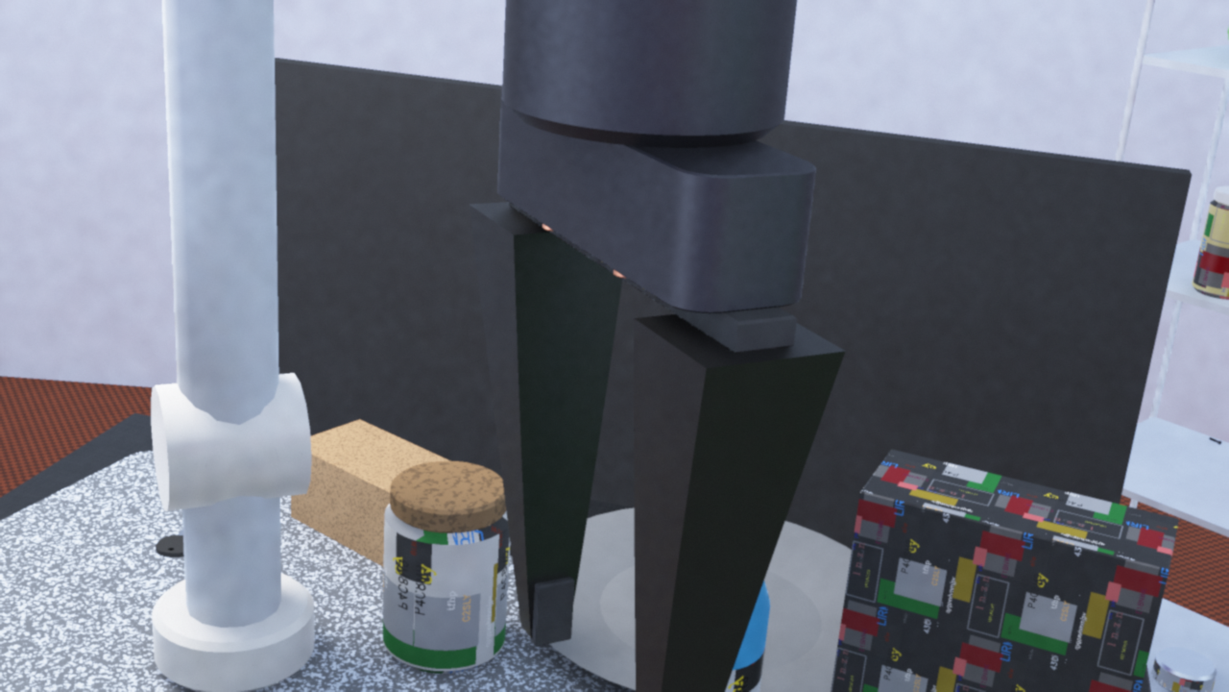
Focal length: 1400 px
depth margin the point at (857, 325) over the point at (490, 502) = 42.7 cm.
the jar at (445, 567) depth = 82.2 cm.
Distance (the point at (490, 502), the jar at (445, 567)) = 4.6 cm.
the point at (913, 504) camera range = 67.8 cm.
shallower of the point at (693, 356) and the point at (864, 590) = The point at (693, 356).
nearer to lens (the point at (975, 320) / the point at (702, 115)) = The point at (702, 115).
